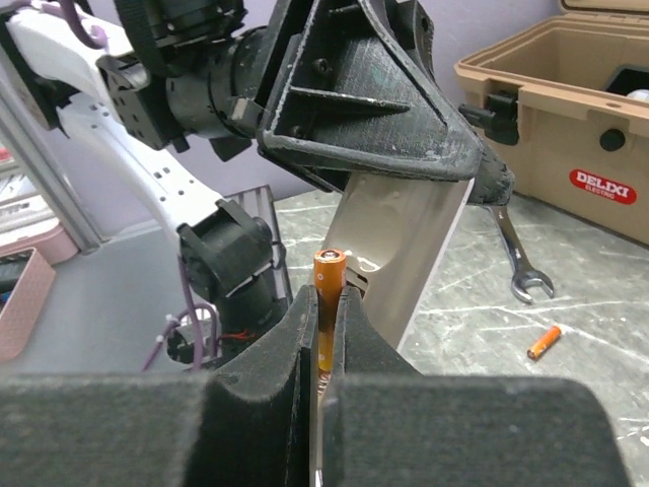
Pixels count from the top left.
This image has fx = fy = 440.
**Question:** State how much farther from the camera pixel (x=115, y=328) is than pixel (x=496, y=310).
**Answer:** 10.3 cm

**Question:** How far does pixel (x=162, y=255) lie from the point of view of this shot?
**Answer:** 67.8 cm

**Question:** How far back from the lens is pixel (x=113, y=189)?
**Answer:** 70.8 cm

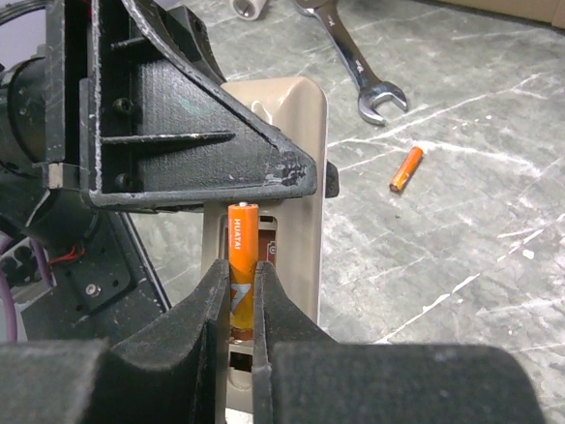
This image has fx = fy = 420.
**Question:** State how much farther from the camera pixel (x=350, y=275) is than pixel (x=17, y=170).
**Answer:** 13.6 cm

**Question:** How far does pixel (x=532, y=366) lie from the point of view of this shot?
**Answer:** 28.2 cm

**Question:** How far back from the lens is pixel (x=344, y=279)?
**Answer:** 33.8 cm

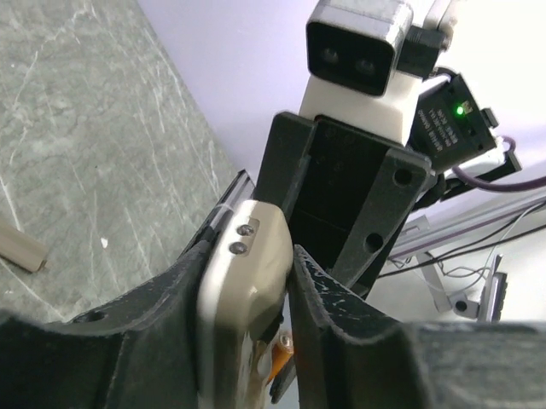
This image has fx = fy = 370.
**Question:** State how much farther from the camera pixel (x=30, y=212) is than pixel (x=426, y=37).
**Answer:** 13.3 cm

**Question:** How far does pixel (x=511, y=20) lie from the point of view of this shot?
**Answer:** 63.6 cm

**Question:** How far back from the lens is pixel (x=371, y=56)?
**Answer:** 15.9 cm

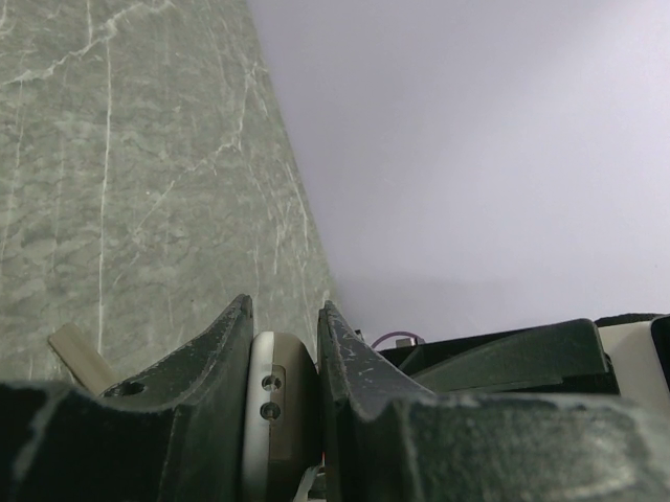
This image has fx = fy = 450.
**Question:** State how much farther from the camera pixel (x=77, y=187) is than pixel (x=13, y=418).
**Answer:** 32.5 cm

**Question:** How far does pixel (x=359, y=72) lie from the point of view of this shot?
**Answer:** 77.4 cm

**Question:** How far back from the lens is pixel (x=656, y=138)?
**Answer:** 64.3 cm

